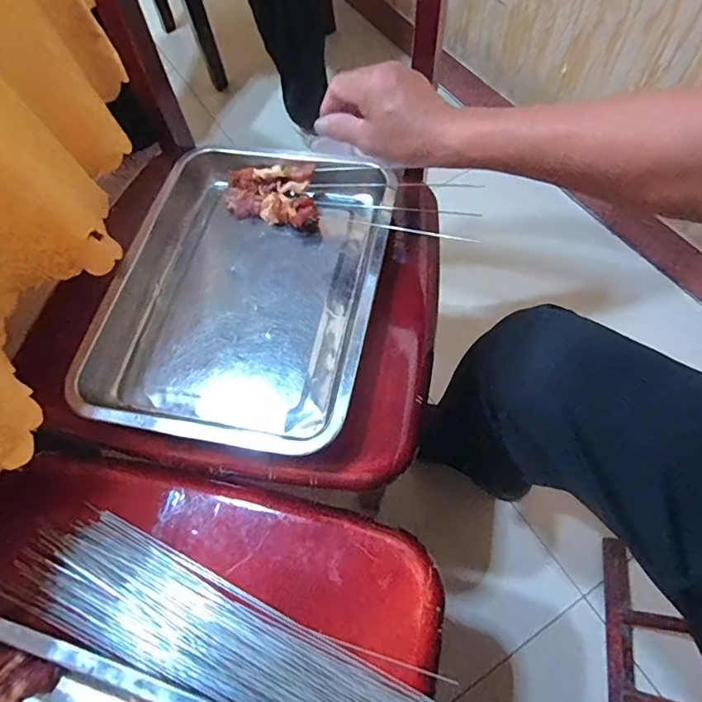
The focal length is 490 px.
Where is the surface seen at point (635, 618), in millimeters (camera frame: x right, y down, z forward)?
(411, 387, 704)

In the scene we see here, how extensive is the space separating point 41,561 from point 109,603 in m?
0.08

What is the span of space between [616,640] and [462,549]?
23.9cm

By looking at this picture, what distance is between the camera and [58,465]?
1.476 ft

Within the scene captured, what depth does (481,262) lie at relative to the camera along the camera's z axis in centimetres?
105.1

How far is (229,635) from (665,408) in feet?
1.27

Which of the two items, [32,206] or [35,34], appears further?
[35,34]

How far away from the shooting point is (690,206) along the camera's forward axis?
0.34 metres

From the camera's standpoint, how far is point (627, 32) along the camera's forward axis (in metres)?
0.84

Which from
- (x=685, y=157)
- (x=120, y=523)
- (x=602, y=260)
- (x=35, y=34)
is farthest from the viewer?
(x=602, y=260)

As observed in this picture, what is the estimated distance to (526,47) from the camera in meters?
1.06

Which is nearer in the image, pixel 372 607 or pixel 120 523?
pixel 372 607

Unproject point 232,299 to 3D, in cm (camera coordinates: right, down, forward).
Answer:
(-12.7, -5.5, 52.0)

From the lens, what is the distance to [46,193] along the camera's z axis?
0.42 meters

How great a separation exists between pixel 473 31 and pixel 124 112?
907mm

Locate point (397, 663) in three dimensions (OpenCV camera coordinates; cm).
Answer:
(3.5, 23.4, 36.5)

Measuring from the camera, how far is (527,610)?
75.0 cm

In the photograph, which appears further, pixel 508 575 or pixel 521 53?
pixel 521 53

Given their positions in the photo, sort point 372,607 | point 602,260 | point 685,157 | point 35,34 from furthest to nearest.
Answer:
point 602,260 → point 35,34 → point 372,607 → point 685,157

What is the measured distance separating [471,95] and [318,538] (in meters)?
1.25

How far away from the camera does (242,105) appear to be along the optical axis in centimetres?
130.6

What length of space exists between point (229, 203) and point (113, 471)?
0.32m

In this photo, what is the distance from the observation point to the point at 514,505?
81.0cm
